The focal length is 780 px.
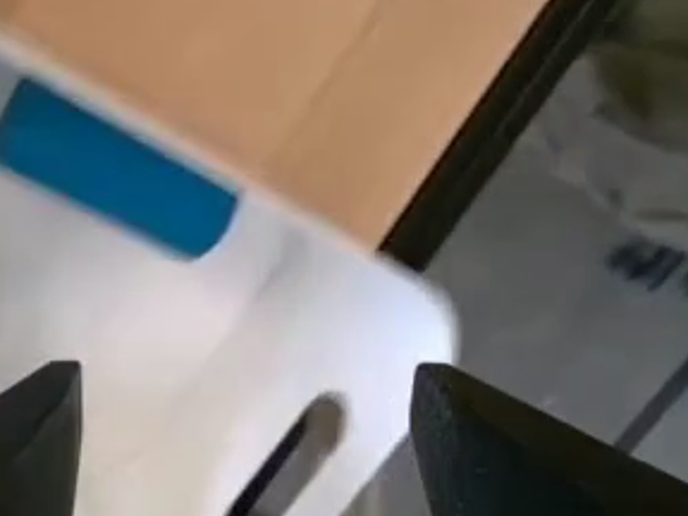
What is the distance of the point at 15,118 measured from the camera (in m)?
0.17

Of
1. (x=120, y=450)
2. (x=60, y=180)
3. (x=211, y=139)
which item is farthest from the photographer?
(x=120, y=450)

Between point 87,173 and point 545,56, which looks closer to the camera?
point 87,173

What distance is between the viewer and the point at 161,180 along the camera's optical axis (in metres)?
0.19

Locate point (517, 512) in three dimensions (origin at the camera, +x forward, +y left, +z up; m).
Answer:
(0.086, -0.018, -0.027)

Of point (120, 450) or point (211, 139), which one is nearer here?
point (211, 139)

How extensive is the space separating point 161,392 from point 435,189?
0.375ft

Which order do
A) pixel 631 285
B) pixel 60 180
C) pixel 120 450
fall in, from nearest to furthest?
pixel 60 180
pixel 120 450
pixel 631 285

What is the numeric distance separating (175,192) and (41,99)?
0.04 meters

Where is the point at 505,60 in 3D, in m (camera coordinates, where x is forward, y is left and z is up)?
(0.262, -0.050, 0.063)

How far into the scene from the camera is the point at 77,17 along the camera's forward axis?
0.20 meters

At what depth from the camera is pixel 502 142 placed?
0.27 metres

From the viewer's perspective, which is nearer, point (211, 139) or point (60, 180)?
point (60, 180)

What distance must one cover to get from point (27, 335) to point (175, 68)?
0.09 meters

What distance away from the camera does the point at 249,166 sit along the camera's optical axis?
0.24m

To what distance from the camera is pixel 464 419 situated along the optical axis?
0.313 feet

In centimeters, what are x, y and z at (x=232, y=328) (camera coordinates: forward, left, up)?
(25.2, 3.7, -2.3)

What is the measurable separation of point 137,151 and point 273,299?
0.08 metres

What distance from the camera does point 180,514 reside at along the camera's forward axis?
24.0 centimetres

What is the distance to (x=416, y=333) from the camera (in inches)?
7.38

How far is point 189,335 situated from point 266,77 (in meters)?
0.09

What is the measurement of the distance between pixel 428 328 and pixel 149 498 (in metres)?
0.12

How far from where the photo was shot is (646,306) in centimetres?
149.5
